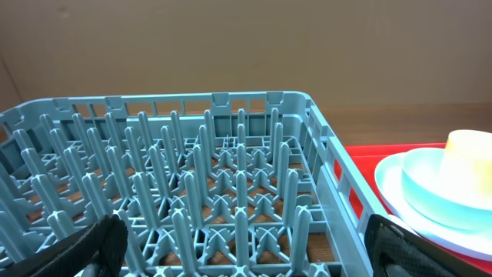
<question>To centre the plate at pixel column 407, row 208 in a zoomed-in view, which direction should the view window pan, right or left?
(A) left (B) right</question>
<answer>(B)</answer>
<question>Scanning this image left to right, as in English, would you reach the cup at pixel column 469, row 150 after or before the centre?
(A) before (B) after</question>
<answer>(B)</answer>
